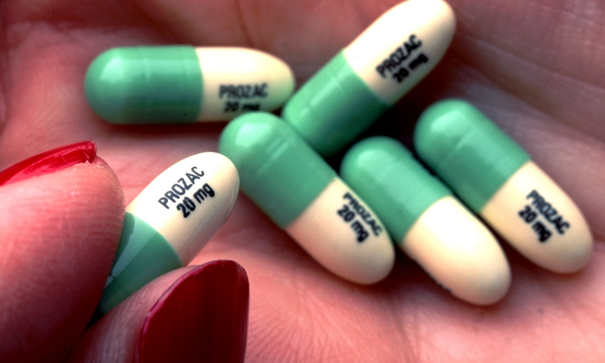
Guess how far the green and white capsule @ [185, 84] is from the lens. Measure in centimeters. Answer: It's about 5.7 cm away.
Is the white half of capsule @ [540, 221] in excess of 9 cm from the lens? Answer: No
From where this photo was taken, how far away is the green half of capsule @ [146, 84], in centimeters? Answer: Looks like 5.7 cm.
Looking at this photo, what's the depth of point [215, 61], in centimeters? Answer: That's 5.9 cm.
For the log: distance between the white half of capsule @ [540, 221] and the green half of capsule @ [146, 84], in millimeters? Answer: About 30 mm.
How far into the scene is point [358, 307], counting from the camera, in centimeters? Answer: The depth is 5.6 cm.
